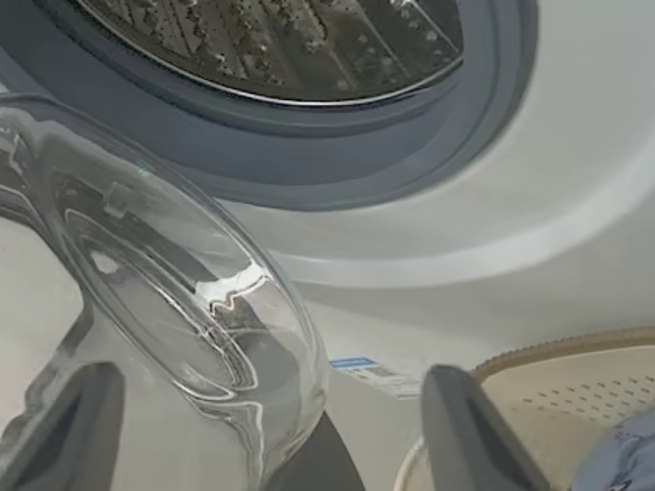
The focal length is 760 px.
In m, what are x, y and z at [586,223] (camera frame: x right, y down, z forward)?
(0.148, -0.012, 0.458)

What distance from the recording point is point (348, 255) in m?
0.596

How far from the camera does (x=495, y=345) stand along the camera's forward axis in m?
0.629

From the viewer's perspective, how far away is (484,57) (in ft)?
1.242

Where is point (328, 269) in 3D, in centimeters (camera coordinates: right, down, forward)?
(-0.1, 2.0, 60.7)

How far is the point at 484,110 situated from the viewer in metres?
0.410

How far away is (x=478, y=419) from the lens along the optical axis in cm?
9.4

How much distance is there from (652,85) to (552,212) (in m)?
0.121

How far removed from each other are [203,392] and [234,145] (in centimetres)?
27.9

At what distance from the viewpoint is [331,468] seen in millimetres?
418

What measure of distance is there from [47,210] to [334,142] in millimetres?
252

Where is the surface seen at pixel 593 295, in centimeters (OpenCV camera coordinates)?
(17.4, 3.4, 51.8)

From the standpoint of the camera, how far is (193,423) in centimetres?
31.1

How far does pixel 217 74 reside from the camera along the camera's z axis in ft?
1.956

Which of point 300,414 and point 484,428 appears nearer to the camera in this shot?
point 484,428

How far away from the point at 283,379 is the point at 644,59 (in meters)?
0.214

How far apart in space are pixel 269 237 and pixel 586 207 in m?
0.242

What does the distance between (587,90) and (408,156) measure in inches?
4.58

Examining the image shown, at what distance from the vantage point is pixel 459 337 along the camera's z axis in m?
0.636
